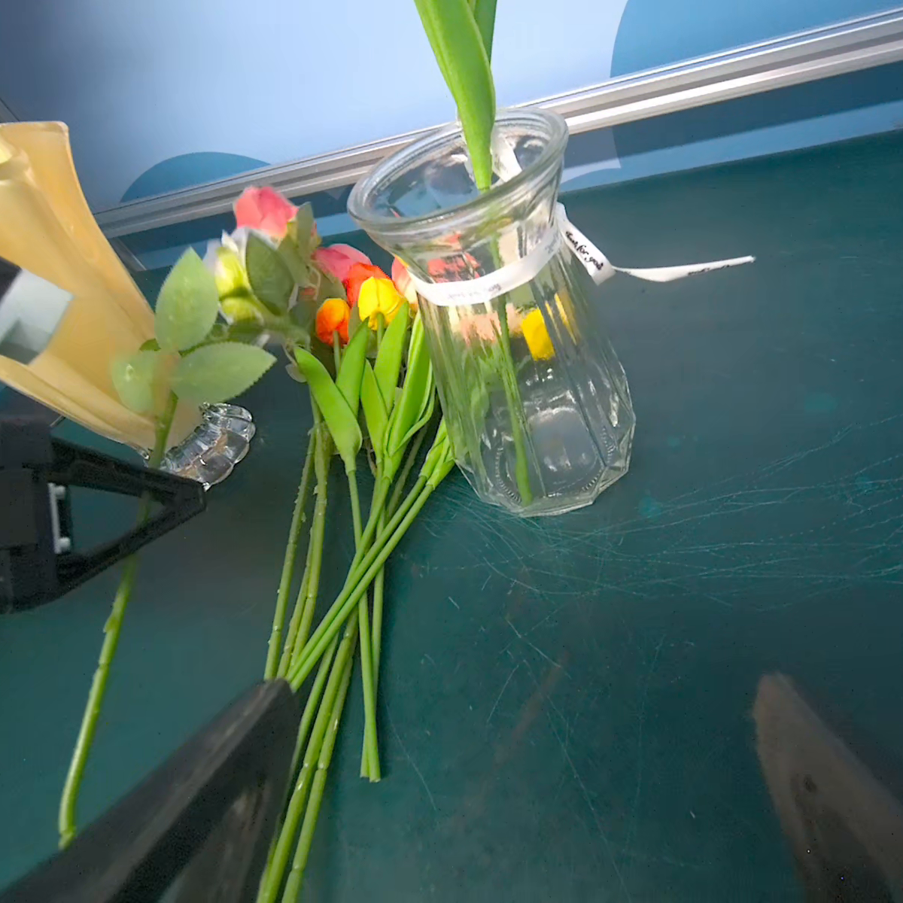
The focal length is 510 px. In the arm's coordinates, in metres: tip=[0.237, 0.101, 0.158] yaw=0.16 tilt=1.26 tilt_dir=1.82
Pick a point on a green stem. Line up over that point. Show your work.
Green stem: at (297, 518)
Where the gripper would land: (620, 851)
Gap right in the picture: about -0.195 m
Gap up in the picture: about 0.173 m
Picture right, in the arm's axes = (cos(yaw), sin(yaw)) = (cos(0.16), sin(0.16)) = (0.987, 0.159)
Picture up, in the arm's axes = (-sin(yaw), cos(yaw)) = (-0.159, 0.987)
Move = gap right * picture right + gap up * picture up = -0.195 * (0.987, 0.159) + 0.173 * (-0.159, 0.987) = (-0.220, 0.140) m
Target = tip + move = (0.237, 0.101) + (-0.220, 0.140) = (0.017, 0.241) m
Length of the move = sqrt((-0.220)^2 + 0.140^2) = 0.261 m
Lined up already (within 0.02 m)? 0.261 >= 0.02, so no
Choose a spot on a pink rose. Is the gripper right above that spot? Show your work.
Pink rose: at (262, 208)
Where the gripper would land: (620, 851)
Gap right in the picture: about -0.180 m
Gap up in the picture: about 0.311 m
Picture right, in the arm's axes = (cos(yaw), sin(yaw)) = (cos(0.16), sin(0.16)) = (0.987, 0.159)
Picture up, in the arm's axes = (-sin(yaw), cos(yaw)) = (-0.159, 0.987)
Move = gap right * picture right + gap up * picture up = -0.180 * (0.987, 0.159) + 0.311 * (-0.159, 0.987) = (-0.227, 0.278) m
Target = tip + move = (0.237, 0.101) + (-0.227, 0.278) = (0.010, 0.379) m
Length of the move = sqrt((-0.227)^2 + 0.278^2) = 0.359 m
Lined up (within 0.02 m)? 0.359 >= 0.02, so no
